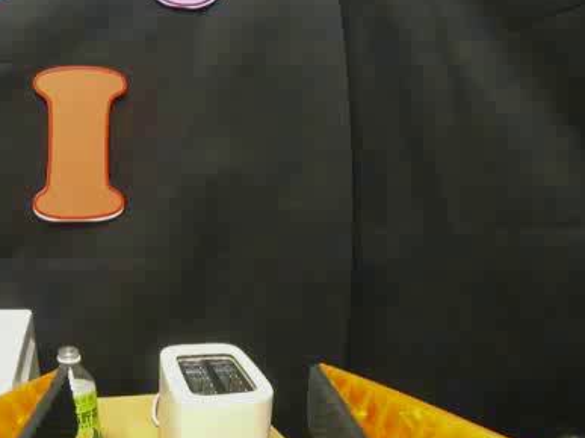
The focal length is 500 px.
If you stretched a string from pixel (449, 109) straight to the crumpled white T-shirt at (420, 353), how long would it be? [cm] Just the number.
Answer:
crumpled white T-shirt not visible
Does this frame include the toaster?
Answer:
yes
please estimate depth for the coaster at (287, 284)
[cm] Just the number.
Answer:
not in the image
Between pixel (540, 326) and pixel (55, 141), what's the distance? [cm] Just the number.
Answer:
93.7
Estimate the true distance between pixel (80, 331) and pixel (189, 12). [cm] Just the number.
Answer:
75.4
